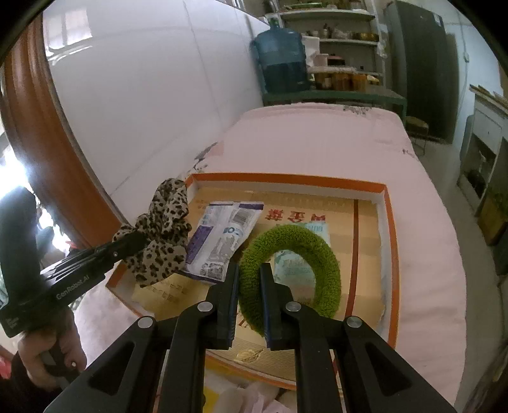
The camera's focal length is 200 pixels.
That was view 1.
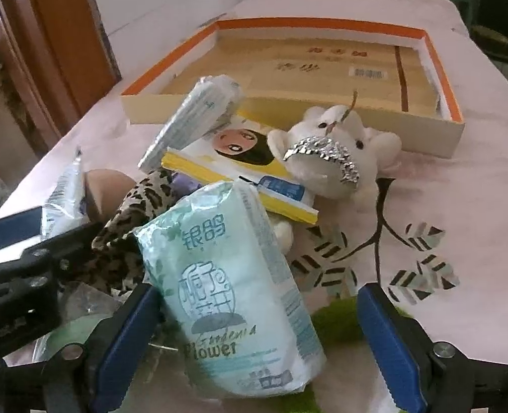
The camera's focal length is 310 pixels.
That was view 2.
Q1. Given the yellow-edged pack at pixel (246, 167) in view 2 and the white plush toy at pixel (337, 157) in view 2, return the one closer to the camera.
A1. The white plush toy is closest.

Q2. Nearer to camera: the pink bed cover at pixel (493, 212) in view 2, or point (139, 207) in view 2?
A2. Point (139, 207) in view 2 is nearer the lens.

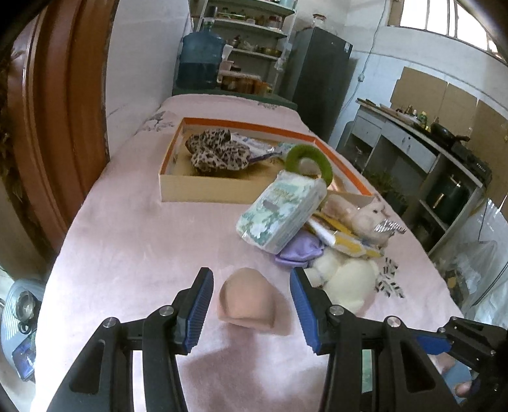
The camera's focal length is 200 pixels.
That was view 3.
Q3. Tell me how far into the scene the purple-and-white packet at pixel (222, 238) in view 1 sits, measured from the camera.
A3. About 203 millimetres.

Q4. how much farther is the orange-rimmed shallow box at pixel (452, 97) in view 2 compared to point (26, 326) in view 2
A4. By about 120 millimetres.

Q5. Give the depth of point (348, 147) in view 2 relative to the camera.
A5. Point (348, 147) in view 2 sits about 127 millimetres away.

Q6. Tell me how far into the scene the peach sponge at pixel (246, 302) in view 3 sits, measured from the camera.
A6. The peach sponge at pixel (246, 302) in view 3 sits about 111 millimetres away.

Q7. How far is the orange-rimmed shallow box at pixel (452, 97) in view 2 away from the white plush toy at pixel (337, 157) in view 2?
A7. 165 millimetres or so.

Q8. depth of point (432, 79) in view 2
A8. Maybe 261 millimetres.

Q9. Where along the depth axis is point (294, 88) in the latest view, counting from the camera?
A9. Estimated at 1954 millimetres.

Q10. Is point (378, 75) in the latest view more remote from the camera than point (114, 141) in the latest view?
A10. Yes.

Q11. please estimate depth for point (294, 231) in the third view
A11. 157 millimetres.

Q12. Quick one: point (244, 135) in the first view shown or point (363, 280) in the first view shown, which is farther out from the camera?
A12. Point (244, 135) in the first view shown is the farther one.

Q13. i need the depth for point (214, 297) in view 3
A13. About 136 millimetres from the camera.

